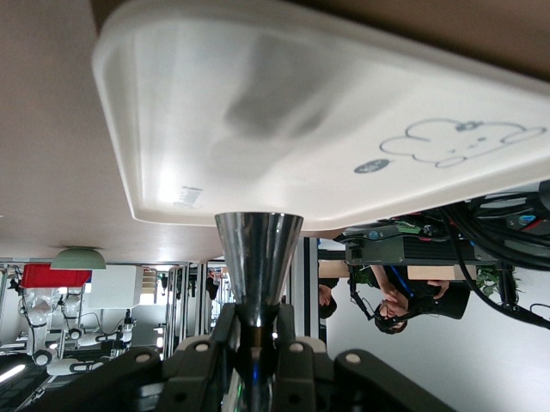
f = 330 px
Tell which is farther away: point <88, 226> or point <190, 105>.
Answer: point <88, 226>
Point <426, 190> and point <72, 122>: distance? (in inches)
Answer: 9.2
Straight-line distance, point <287, 331> to point <370, 117>? (in inches)
Answer: 3.7
Tell me the distance from the camera to point <370, 117>. (in inches)
Answer: 5.5
Give the depth of point <287, 331> relative to the camera. (in inches)
Answer: 5.2
Report the depth value at point <426, 190>. (in inches)
Answer: 10.0
